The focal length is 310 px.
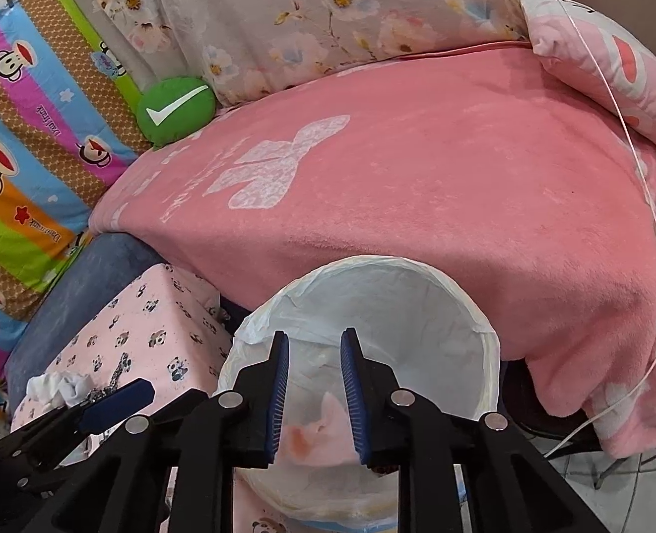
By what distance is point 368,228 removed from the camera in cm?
31.4

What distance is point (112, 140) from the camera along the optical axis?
94.8cm

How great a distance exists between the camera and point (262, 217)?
401 millimetres

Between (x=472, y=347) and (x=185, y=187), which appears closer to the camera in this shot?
(x=472, y=347)

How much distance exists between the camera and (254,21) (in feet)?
2.388

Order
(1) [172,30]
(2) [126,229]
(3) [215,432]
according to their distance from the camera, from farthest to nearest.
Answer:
1. (1) [172,30]
2. (2) [126,229]
3. (3) [215,432]

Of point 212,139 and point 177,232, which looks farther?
point 212,139

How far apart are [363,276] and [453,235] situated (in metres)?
0.106

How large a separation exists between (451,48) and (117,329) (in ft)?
3.266

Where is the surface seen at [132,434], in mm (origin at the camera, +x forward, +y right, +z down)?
(61, -52, 46)

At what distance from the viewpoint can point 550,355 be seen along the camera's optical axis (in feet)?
0.912

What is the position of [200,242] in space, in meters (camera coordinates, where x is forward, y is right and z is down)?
(0.491, -0.216, -0.040)

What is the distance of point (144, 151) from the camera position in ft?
3.604

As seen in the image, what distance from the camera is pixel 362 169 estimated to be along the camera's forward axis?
0.389 m

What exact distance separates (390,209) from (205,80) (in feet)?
3.835

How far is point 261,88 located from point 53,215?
925 mm

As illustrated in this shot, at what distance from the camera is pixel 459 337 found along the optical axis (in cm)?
27.0

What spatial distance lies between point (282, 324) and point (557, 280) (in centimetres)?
27.4

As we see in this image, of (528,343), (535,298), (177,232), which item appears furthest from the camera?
(177,232)

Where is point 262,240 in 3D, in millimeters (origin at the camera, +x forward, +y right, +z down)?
(396, -85, -34)

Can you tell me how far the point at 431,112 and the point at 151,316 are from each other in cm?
54.6

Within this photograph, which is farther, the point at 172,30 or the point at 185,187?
the point at 172,30

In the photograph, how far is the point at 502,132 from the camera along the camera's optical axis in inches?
12.90
